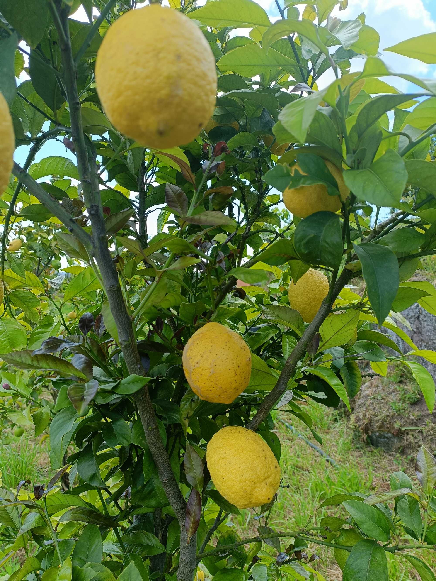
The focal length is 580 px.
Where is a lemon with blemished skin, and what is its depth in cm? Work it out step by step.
Pixel: (157, 77)
Opposite edges: (143, 7), (171, 147)
Span in the image = √((171 - 143)² + (147 - 7)²) = 143 px
True span ≈ 9.0 cm
Distance = focal length × true span / span in the image = 580 × 9.0 / 143 = 36.5 cm
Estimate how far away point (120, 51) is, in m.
0.368
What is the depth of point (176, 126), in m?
0.369
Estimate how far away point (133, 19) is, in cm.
37.2
